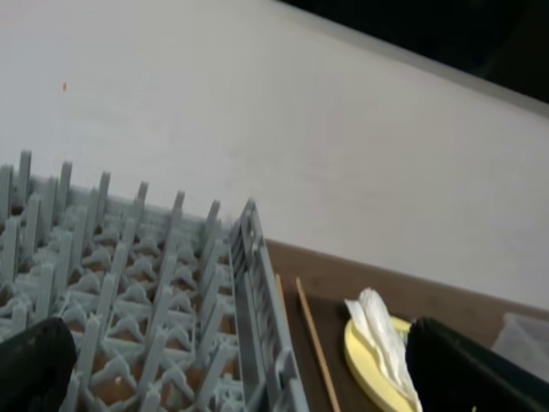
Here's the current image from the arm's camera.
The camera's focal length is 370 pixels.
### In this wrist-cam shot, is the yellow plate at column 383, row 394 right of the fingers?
yes

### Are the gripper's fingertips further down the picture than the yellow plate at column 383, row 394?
no

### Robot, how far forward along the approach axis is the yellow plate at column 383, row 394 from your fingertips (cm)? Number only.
22.1

